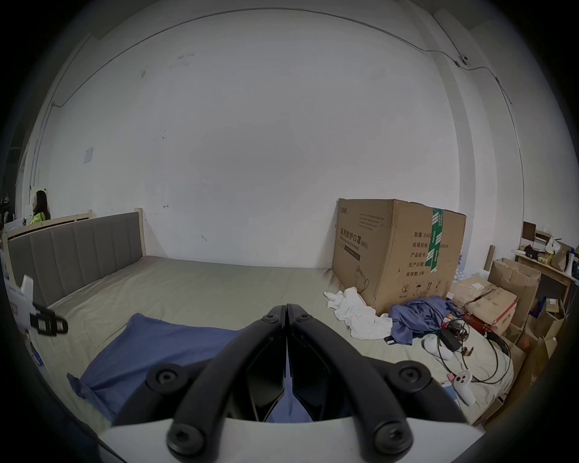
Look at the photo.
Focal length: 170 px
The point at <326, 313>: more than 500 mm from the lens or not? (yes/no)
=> yes
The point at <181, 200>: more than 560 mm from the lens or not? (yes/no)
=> yes
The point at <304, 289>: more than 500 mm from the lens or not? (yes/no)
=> yes
